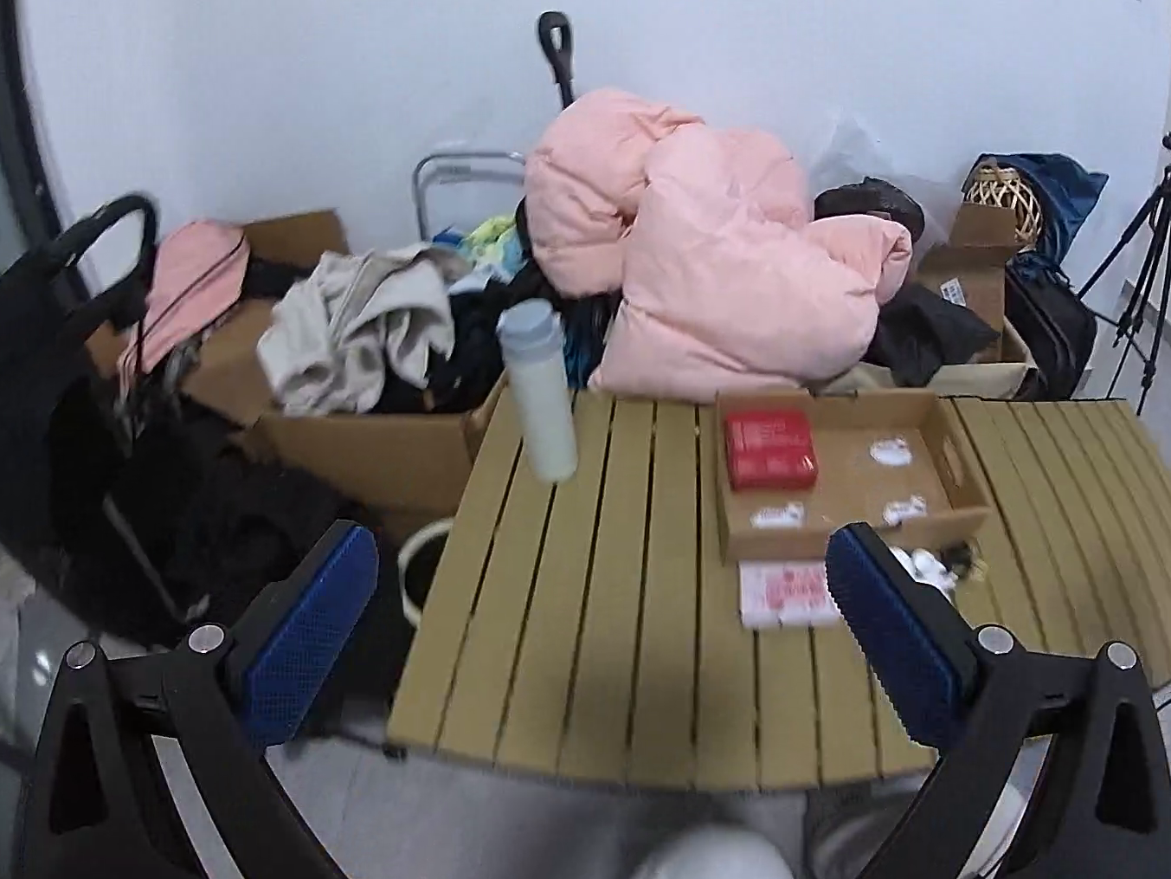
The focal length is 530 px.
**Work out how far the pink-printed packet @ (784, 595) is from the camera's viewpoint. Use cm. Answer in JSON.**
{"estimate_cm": 48.5}

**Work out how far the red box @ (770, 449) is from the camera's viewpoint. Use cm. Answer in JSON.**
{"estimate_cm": 61.5}

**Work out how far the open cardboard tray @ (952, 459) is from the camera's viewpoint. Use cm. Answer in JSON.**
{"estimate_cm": 56.3}

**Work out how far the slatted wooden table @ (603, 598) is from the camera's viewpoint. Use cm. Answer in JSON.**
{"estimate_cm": 52.3}

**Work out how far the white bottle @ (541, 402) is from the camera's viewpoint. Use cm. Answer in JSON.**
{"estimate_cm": 57.6}

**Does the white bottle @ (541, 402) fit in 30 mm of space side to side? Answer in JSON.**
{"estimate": false}

